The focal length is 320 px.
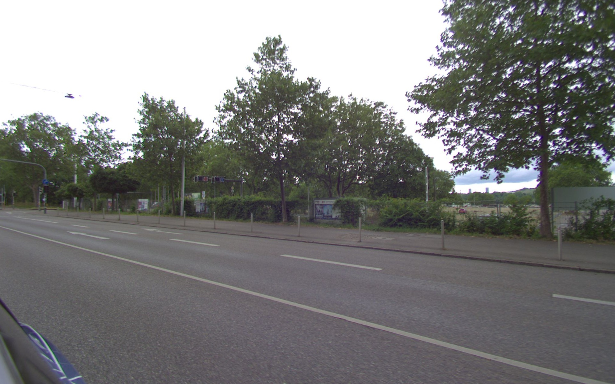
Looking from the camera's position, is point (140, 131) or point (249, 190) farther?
point (249, 190)

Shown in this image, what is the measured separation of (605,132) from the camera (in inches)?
390

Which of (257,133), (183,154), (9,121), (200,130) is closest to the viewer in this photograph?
(257,133)

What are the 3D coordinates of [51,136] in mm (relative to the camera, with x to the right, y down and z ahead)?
(-42530, -8909, 54091)

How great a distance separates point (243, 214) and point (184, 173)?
7184 millimetres

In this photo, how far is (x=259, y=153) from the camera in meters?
18.9

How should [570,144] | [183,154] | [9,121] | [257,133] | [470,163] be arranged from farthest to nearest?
1. [9,121]
2. [183,154]
3. [257,133]
4. [470,163]
5. [570,144]

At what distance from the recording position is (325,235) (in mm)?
14207

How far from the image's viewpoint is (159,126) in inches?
949

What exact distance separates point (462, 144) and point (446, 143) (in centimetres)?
75

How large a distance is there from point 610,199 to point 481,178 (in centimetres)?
442

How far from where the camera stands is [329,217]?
18.7 meters

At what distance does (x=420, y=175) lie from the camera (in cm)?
3243

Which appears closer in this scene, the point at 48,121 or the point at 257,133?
the point at 257,133

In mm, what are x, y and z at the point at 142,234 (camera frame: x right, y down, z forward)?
(-7641, 2016, 15261)

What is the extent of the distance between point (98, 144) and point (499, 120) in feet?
141

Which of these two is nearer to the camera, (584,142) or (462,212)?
(584,142)

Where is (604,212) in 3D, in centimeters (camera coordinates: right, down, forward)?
(1085, 77, 1148)

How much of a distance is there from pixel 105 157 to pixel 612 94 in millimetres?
44202

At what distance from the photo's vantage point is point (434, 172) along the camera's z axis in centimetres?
3371

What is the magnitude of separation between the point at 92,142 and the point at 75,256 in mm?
35933

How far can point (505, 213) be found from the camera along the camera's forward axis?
44.6 ft

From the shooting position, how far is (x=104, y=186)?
110ft
